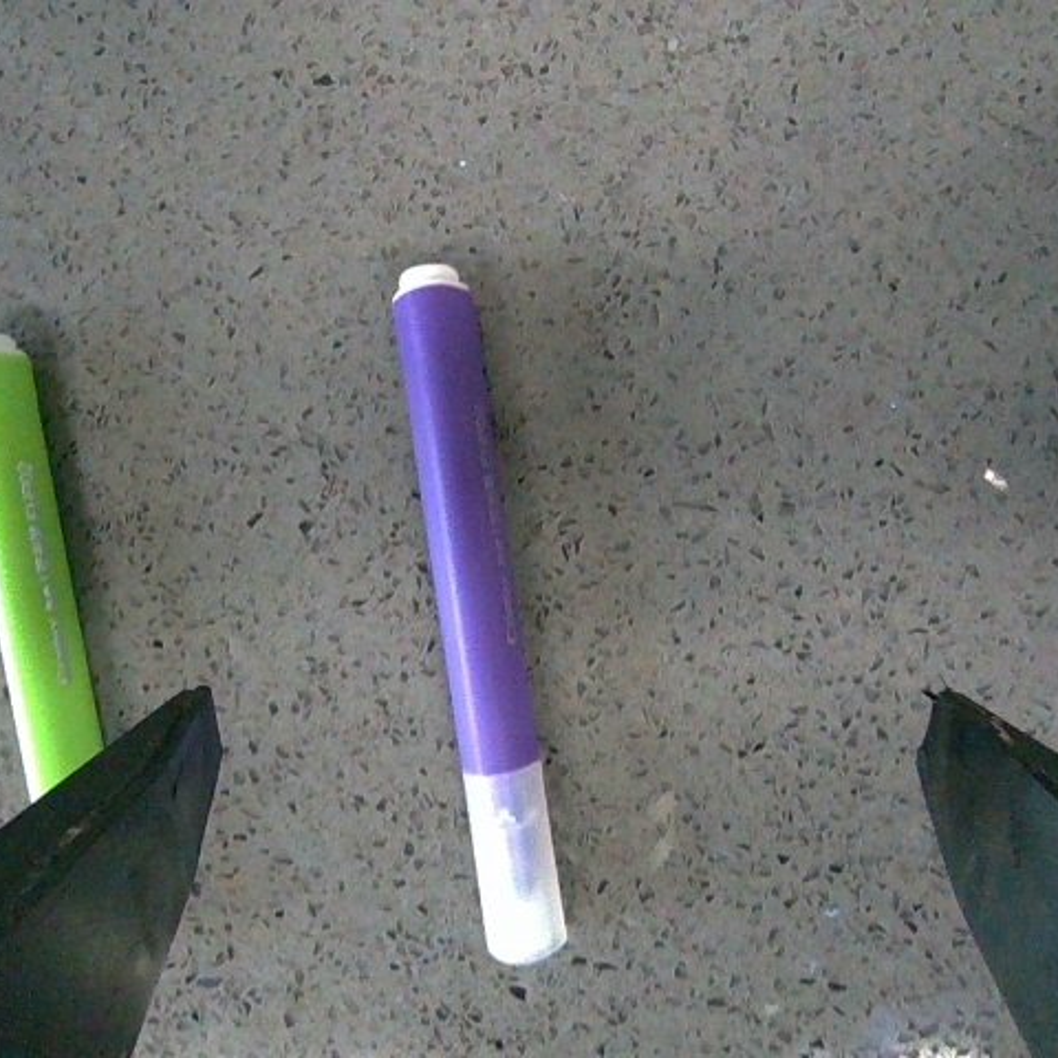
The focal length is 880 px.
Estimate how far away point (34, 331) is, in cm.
18.9
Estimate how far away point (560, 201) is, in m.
0.178
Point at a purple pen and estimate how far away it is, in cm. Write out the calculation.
Pixel: (433, 309)
Edges: (428, 266), (531, 962)
Apparent size = √((531 − 428)² + (962 − 266)²) = 704 px
Actual size ≈ 13.2 cm
Depth = focal length × actual size / apparent size = 880 × 13.2 / 704 = 16.5 cm
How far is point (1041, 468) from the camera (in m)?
0.163
